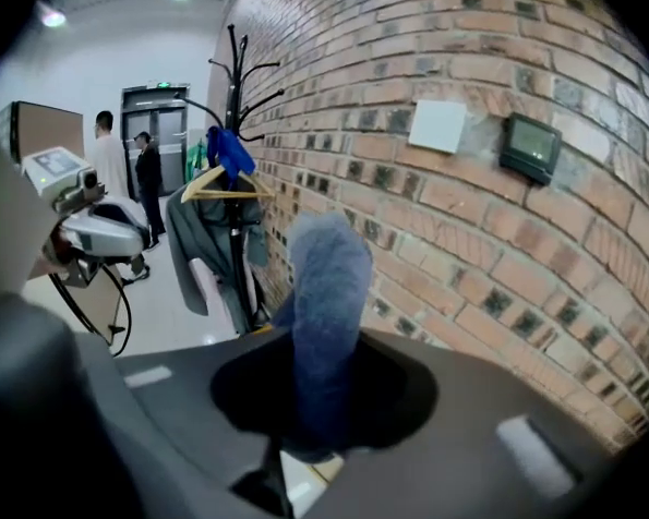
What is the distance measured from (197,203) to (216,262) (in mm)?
265

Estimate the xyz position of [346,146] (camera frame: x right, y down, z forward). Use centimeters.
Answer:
(5.4, -27.6, 35.0)

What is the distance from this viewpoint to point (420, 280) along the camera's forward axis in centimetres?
31.5

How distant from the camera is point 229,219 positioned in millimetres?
618

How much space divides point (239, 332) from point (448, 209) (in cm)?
121.7

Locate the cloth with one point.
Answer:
(324,303)

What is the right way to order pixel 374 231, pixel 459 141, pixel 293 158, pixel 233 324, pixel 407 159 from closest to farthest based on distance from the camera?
pixel 459 141, pixel 407 159, pixel 374 231, pixel 293 158, pixel 233 324

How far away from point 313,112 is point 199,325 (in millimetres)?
1670

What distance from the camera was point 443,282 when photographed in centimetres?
27.8

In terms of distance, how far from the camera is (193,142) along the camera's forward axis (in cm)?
267.8

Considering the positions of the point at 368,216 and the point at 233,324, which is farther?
the point at 233,324

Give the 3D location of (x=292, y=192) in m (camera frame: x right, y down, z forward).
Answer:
(-0.119, -0.250, 0.579)

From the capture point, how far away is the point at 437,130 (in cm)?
19.6

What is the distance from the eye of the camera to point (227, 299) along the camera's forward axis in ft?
2.69

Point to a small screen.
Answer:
(531, 144)

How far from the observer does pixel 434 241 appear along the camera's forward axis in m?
0.27

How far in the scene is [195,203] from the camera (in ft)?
1.56

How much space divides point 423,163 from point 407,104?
0.12 meters

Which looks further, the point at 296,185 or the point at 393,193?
the point at 296,185

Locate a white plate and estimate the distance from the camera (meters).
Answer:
(435, 127), 0.196 meters
